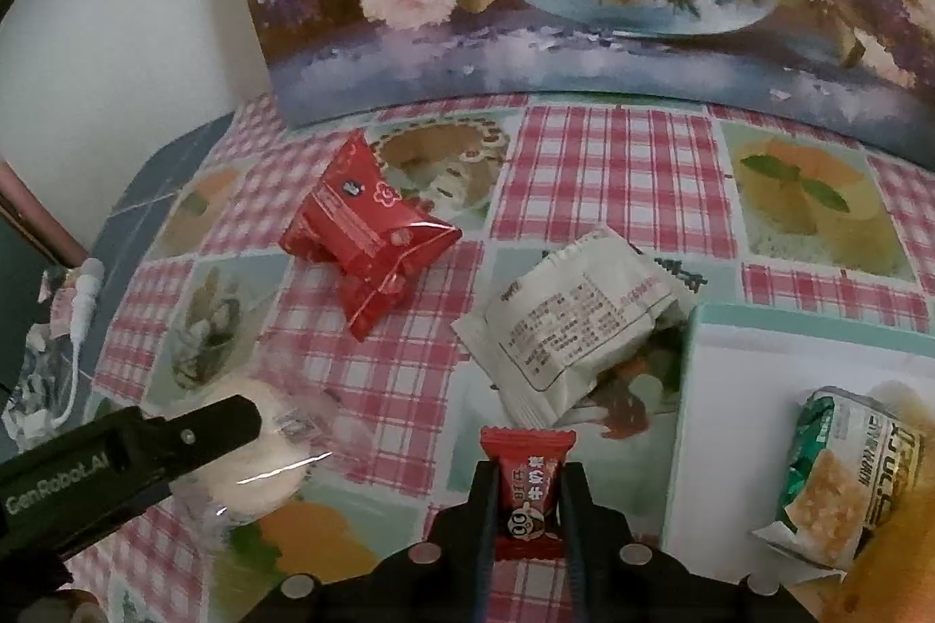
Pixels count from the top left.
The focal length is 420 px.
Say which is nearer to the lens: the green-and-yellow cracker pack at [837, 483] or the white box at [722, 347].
That's the green-and-yellow cracker pack.
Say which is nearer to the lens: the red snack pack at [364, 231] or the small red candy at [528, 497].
That's the small red candy.
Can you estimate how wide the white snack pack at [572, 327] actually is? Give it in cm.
Just about 5.1 cm.
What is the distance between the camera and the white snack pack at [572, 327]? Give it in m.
It's roughly 0.157 m from the lens.
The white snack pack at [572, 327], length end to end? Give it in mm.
About 86 mm, I think.
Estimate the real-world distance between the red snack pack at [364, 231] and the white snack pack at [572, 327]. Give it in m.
Looks like 0.096 m.
